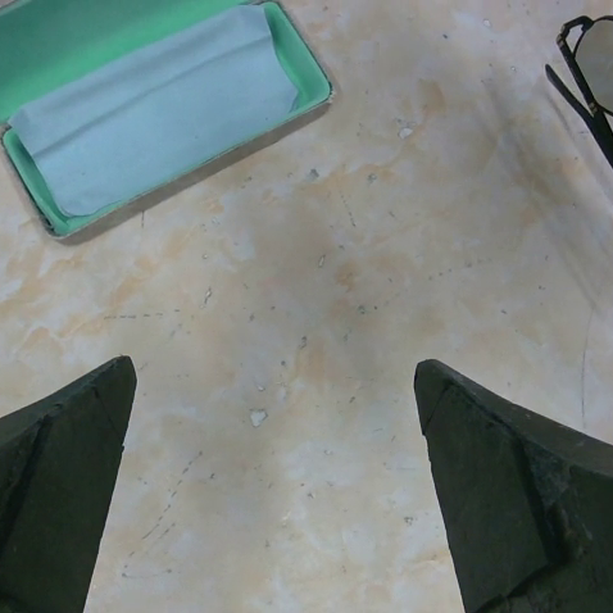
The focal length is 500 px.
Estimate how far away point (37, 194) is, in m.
0.242
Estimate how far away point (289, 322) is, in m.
0.255
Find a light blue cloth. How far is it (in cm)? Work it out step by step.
Location: (116, 134)
Endpoints: (40, 170), (275, 55)
Span in the image = √((275 - 40)² + (170 - 55)²) = 262 px
Physical span ≈ 13.5 cm
Distance from the camera = focal length · physical span / span in the image = 500 · 13.5 / 262 = 25.8 cm
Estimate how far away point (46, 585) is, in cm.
9.4
